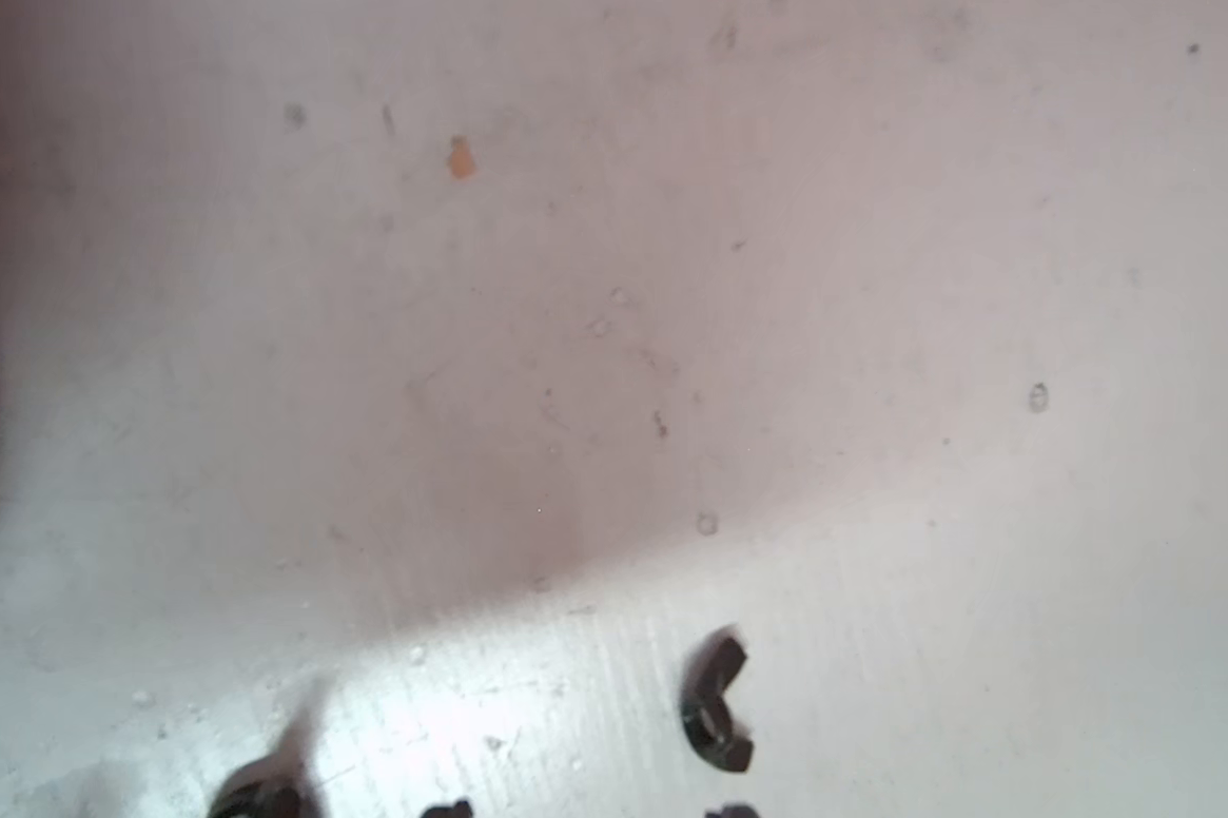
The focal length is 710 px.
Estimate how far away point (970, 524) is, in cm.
15.6
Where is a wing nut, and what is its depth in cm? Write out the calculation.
Pixel: (715, 704)
Opposite edges: (709, 636), (719, 770)
Size in the image = sqrt((719 - 709)**2 + (770 - 636)**2) = 134 px
True size ~ 2.6 cm
Distance = focal length * true size / size in the image = 710 * 2.6 / 134 = 13.8 cm
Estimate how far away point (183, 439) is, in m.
0.118
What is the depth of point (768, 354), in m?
0.140
